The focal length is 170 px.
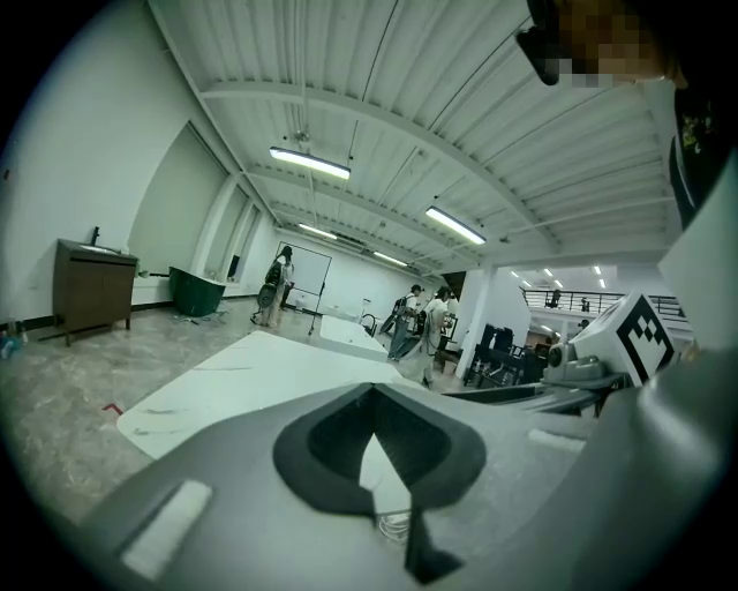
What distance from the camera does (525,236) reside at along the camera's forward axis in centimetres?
707.8

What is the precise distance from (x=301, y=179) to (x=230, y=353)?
10386mm

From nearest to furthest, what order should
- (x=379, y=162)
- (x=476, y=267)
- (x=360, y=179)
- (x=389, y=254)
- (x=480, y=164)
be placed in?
(x=480, y=164), (x=379, y=162), (x=360, y=179), (x=476, y=267), (x=389, y=254)

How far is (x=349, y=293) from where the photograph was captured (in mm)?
13751

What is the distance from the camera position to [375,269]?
45.550 ft

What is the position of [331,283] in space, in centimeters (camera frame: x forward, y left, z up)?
(1362.8, 312.2, 78.9)

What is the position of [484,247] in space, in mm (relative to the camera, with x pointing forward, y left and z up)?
(10190, -7575, 3039)

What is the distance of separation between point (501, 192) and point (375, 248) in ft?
32.426

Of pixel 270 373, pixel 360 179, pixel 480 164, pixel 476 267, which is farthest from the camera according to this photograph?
pixel 476 267

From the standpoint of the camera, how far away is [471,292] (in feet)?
39.735

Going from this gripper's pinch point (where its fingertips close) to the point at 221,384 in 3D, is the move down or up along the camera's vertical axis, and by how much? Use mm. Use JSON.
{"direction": "down", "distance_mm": 647}

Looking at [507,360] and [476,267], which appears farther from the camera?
[476,267]

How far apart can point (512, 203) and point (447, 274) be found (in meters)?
8.813

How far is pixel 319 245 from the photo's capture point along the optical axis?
44.733 feet

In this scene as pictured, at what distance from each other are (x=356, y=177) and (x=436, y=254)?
819.9 centimetres

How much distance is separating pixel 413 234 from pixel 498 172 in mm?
7216

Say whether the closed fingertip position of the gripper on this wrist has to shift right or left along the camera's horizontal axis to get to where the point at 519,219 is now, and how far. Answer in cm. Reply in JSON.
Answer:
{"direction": "right", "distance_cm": 707.7}

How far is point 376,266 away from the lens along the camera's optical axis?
13899 millimetres

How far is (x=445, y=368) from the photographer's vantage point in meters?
10.585

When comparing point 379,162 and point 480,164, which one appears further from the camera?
point 379,162

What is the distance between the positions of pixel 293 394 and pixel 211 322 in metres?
8.409

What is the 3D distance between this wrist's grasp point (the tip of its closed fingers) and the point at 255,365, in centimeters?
189.5

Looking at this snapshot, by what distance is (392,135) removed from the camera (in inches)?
190.78

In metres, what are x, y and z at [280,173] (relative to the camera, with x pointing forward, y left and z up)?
(8.240, 5.189, 6.906)

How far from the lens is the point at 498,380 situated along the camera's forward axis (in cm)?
754.2

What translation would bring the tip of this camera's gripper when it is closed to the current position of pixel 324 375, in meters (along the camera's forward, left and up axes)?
(1.678, 0.518, -0.860)

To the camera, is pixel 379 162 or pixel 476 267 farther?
pixel 476 267
